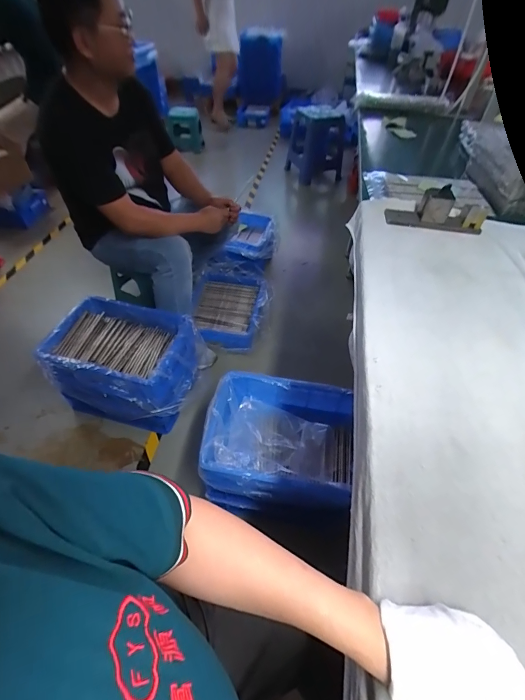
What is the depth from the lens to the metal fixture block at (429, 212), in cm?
81.0
